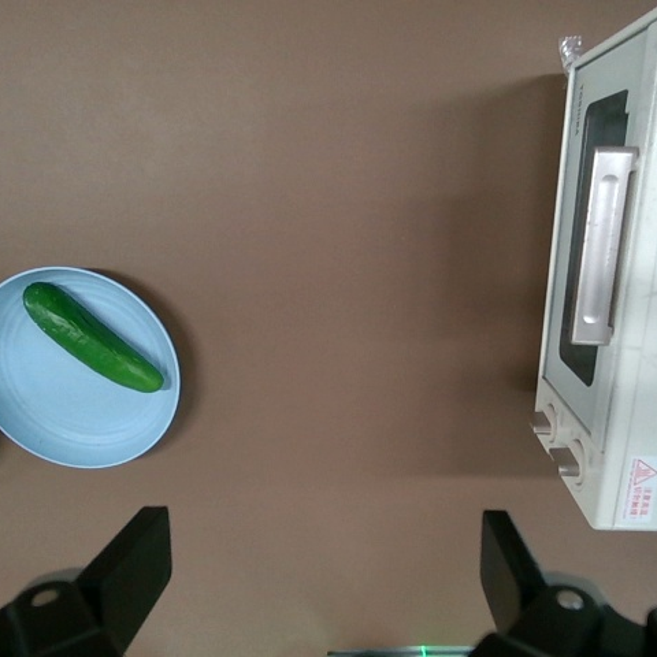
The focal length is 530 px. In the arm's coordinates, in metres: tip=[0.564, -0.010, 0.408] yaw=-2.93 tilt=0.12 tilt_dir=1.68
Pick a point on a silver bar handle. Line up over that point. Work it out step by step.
Silver bar handle: at (613, 160)
Going straight down, the gripper lands at: (365, 281)
Gap right in the picture ≈ 0.168 m
Gap up in the picture ≈ 0.107 m
Picture right, in the arm's axes = (cos(yaw), sin(yaw)) = (cos(-2.93), sin(-2.93)) = (-0.978, -0.210)
Picture up, in the arm's axes = (-sin(yaw), cos(yaw)) = (0.210, -0.978)
Move = gap right × picture right + gap up × picture up = 0.168 × (-0.978, -0.210) + 0.107 × (0.210, -0.978) = (-0.142, -0.140) m
Goal = tip + move = (0.564, -0.010) + (-0.142, -0.140) = (0.422, -0.150) m
Length of the move = √((-0.142)² + (-0.140)²) = 0.199 m
Lined up before the move (within 0.02 m)? 0.199 ≥ 0.02, so no
